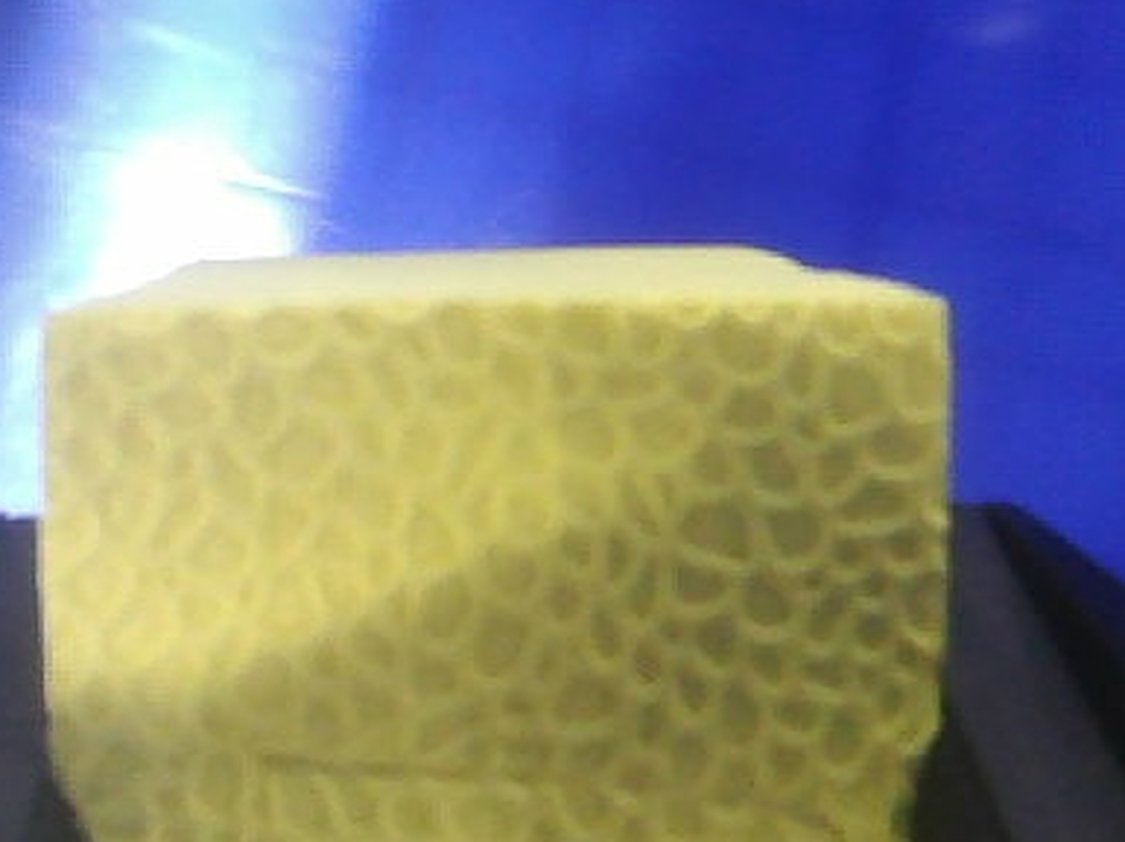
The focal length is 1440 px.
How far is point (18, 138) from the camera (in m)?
0.27
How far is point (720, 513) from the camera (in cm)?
8.6
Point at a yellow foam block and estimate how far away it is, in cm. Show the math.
Position in the image: (492, 592)
Edges: (45, 606), (942, 606)
Apparent span = 942 − 45 = 897 px
Physical span ≈ 5.4 cm
Distance = focal length × physical span / apparent span = 1440 × 5.4 / 897 = 8.7 cm
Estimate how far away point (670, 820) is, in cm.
8.6
